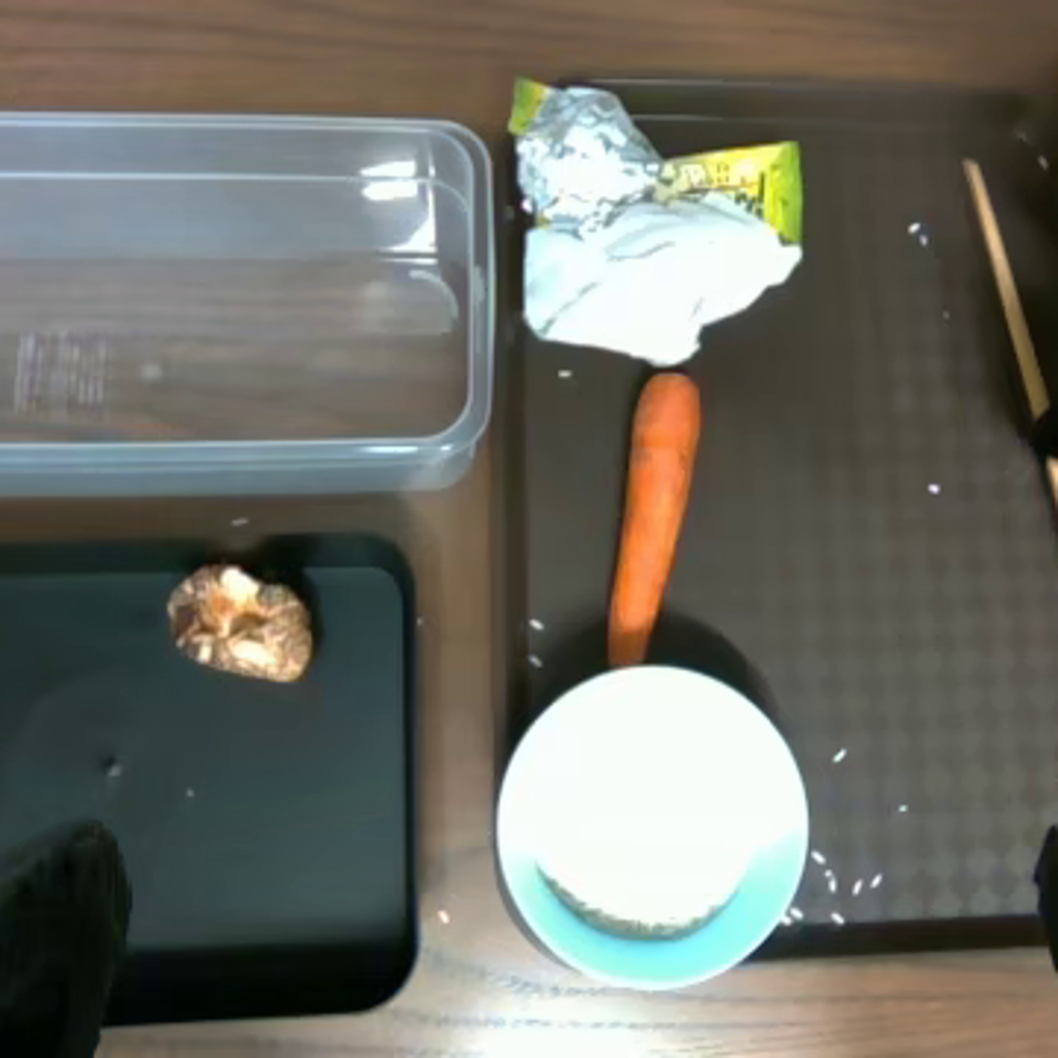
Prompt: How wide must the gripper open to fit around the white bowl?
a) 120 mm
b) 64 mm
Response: a) 120 mm

